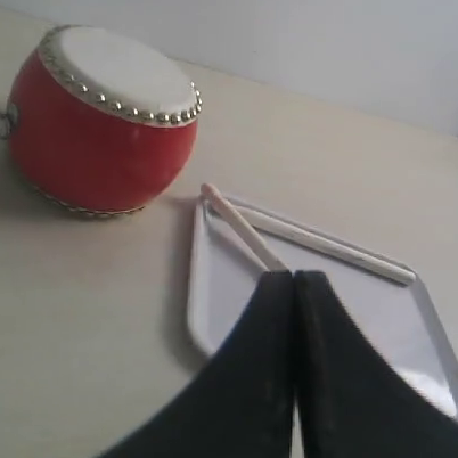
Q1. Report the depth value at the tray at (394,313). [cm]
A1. The range from the camera to the tray at (394,313) is 52.5 centimeters.

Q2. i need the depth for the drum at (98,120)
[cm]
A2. The drum at (98,120) has a depth from the camera of 37.8 centimeters.

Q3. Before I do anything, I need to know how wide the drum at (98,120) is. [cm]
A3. Edge to edge, the drum at (98,120) spans 13.3 centimeters.

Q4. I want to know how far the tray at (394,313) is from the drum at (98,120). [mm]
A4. The 3D distance between the tray at (394,313) and the drum at (98,120) comes to 320 millimeters.

